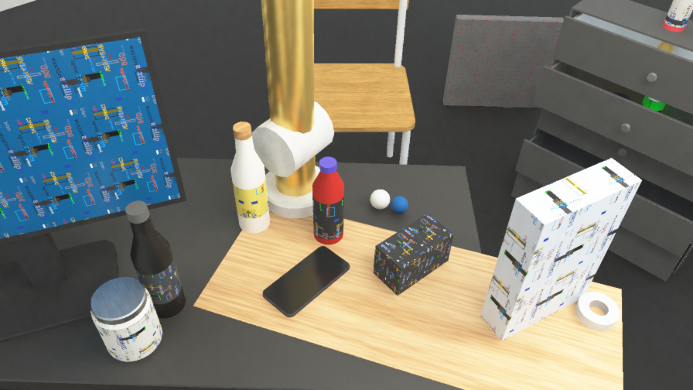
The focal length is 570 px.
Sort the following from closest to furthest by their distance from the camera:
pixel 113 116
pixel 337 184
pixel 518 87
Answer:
pixel 113 116
pixel 337 184
pixel 518 87

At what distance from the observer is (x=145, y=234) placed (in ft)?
2.775

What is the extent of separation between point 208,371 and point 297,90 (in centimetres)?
47.5

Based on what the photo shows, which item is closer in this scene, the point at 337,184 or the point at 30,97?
the point at 30,97

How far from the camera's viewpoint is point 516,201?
2.587 feet

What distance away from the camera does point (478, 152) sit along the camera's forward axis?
2613 mm

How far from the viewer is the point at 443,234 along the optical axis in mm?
1010

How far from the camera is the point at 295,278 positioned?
1018 millimetres

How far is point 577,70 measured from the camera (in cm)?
207.1

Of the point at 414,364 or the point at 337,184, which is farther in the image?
the point at 337,184

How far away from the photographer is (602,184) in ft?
2.658

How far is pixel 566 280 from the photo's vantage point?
917 millimetres

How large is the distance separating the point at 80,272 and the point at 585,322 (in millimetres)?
879

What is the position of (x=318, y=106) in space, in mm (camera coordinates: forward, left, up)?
(1072, 53, 165)

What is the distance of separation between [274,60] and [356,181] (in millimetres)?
374

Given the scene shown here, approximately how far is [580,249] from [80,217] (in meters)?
0.781

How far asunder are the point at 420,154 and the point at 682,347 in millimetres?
1250

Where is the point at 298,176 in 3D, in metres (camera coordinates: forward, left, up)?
(1.098, 0.092, 0.035)

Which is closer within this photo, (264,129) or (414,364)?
(414,364)

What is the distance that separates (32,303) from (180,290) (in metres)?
0.255

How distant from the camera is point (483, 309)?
96.0 centimetres

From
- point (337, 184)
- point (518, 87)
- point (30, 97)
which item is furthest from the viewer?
point (518, 87)

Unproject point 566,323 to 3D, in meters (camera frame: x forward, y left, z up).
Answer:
(0.969, -0.371, -0.217)
